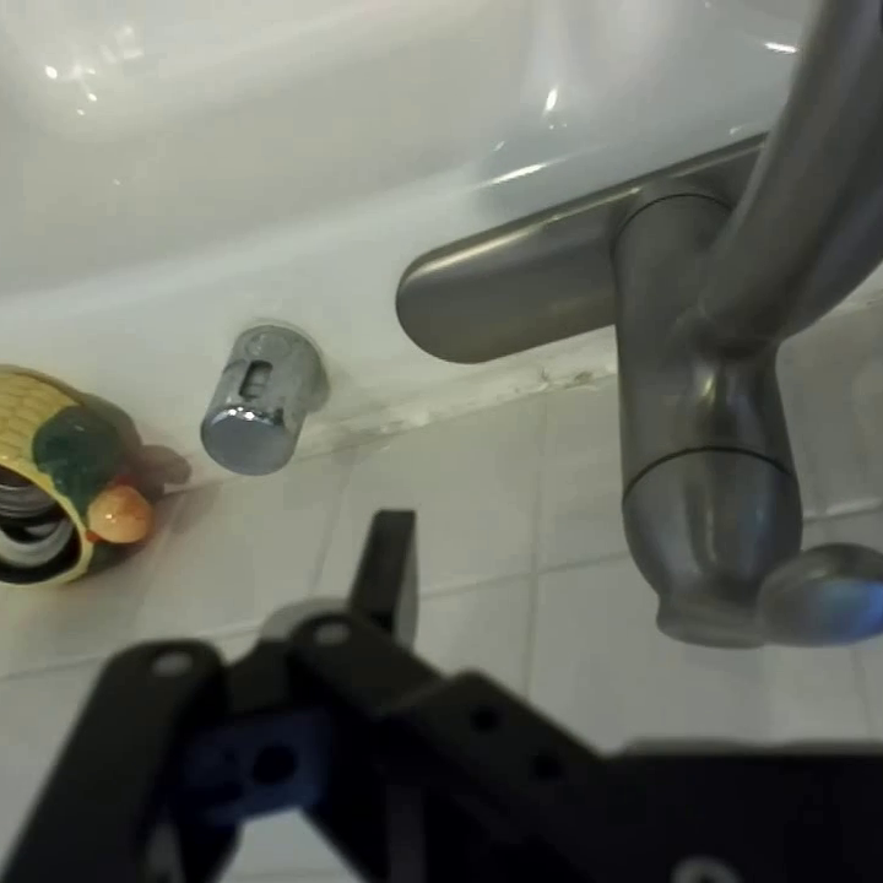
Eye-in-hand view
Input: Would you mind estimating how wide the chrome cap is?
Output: It's about 41 mm across.
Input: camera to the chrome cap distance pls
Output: I'd say 389 mm.
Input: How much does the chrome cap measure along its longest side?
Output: Approximately 74 mm.
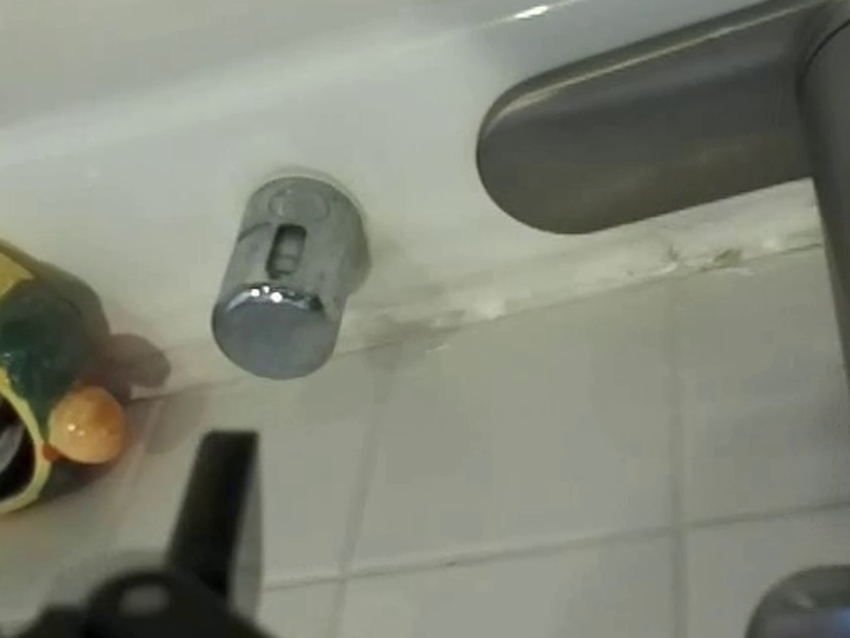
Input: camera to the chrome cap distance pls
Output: I'd say 389 mm.
